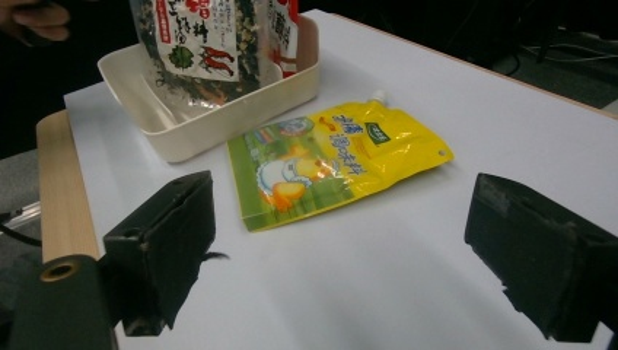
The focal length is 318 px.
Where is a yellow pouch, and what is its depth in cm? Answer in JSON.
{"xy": [335, 156], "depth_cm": 30.9}
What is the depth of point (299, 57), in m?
0.420
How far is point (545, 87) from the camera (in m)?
1.442
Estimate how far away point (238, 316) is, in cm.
22.9
